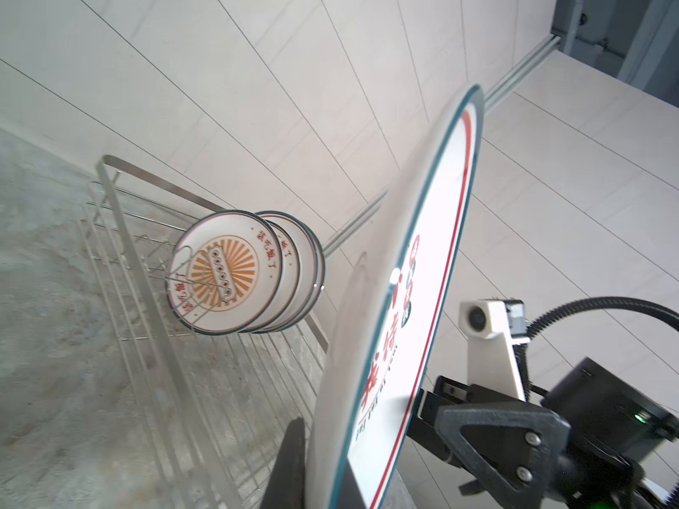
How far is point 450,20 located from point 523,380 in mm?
705

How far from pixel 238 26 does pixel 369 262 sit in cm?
54.4

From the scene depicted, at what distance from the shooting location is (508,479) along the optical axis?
7.59 inches

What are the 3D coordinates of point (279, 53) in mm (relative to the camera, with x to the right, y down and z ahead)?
(-111, -335, 520)

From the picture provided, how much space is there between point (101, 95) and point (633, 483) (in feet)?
2.41

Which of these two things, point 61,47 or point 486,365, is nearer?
point 486,365

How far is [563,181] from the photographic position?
0.79 metres

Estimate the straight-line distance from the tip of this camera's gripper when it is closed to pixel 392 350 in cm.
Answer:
10.6

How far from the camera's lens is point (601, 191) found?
749 millimetres

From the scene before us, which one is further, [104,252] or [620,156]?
[620,156]

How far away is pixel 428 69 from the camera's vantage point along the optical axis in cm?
72.7

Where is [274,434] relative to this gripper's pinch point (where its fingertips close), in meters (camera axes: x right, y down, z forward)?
(-0.086, 0.199, 0.317)

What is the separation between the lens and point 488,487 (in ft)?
0.62

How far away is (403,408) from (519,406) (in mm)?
75

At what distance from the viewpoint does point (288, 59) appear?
534mm

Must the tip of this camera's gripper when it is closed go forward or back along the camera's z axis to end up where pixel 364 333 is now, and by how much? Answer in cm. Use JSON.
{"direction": "back", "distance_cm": 2.4}

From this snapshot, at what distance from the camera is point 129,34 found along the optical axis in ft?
1.28

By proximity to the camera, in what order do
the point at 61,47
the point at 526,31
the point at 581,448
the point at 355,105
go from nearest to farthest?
the point at 581,448, the point at 61,47, the point at 355,105, the point at 526,31

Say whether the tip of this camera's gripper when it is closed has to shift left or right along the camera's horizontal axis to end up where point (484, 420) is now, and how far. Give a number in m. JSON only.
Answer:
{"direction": "right", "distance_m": 0.106}

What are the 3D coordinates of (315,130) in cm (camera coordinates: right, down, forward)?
(-6.1, -26.4, 67.0)

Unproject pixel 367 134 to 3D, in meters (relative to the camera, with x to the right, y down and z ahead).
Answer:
(0.066, -0.284, 0.764)

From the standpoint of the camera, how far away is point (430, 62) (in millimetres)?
717

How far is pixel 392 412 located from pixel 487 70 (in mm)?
915

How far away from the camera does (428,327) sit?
0.23m

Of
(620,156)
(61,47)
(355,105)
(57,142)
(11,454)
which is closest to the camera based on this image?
(11,454)

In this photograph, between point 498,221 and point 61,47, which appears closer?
point 61,47

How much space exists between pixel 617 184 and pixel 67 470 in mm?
1051
